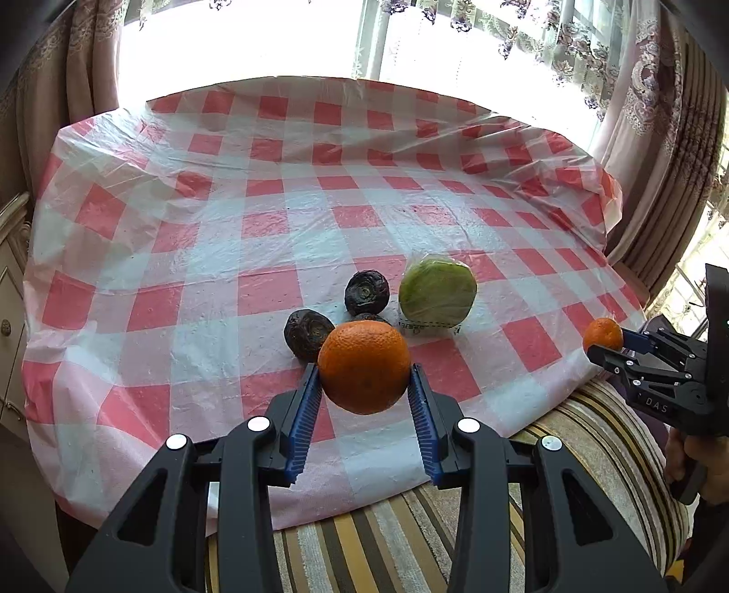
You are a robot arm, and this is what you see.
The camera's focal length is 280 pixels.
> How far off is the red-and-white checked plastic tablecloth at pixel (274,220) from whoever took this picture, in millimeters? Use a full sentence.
Relative to the camera, the red-and-white checked plastic tablecloth at pixel (274,220) sits at a depth of 316 millimeters.
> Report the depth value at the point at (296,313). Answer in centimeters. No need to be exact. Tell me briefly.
The point at (296,313) sits 19 centimeters from the camera.
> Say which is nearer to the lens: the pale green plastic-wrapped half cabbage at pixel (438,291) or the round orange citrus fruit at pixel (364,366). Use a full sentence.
Of the pale green plastic-wrapped half cabbage at pixel (438,291) and the round orange citrus fruit at pixel (364,366), nearest the camera position is the round orange citrus fruit.
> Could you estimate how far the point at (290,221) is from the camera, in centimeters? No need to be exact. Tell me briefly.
The point at (290,221) sits 32 centimeters from the camera.
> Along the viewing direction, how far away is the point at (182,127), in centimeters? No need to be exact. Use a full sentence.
The camera sees the point at (182,127) at a depth of 35 centimeters.
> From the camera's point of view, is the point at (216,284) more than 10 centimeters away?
Yes.
